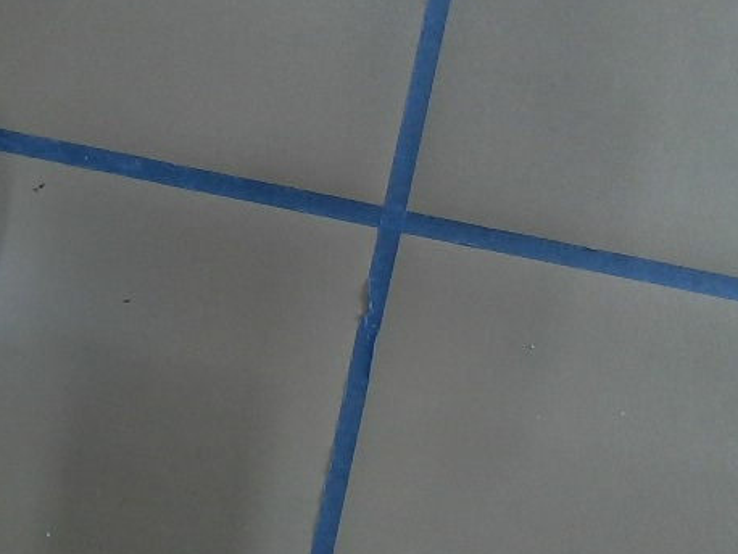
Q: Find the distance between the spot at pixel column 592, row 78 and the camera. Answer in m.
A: 0.339
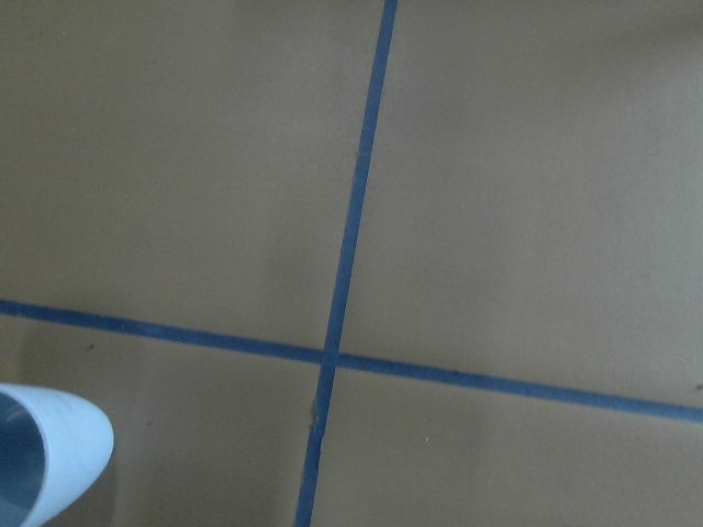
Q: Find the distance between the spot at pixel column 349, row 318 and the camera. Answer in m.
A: 0.354
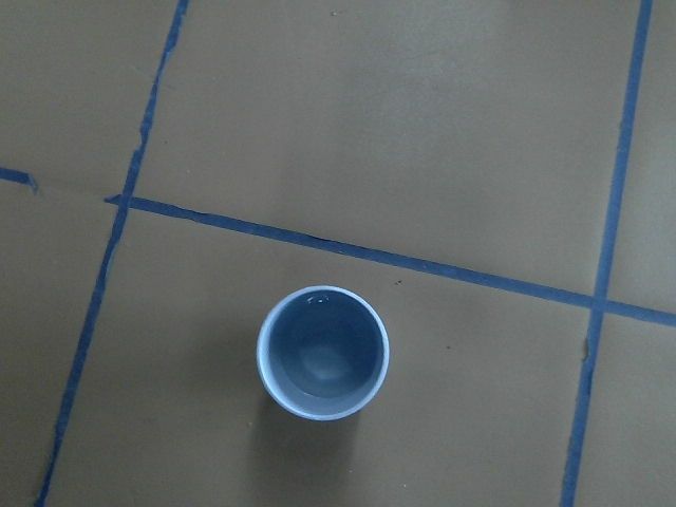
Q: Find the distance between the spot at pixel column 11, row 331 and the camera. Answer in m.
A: 0.406
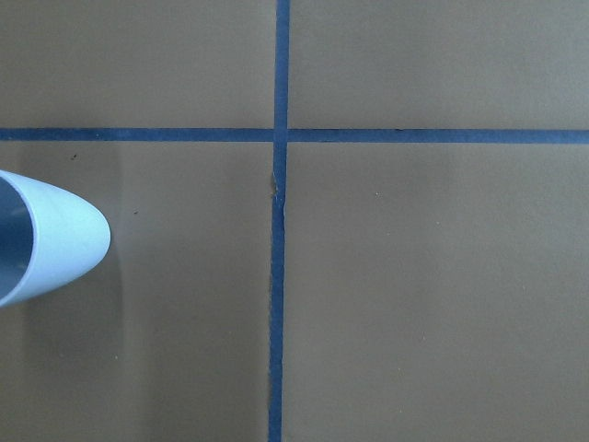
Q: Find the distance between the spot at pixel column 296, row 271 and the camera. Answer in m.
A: 0.320
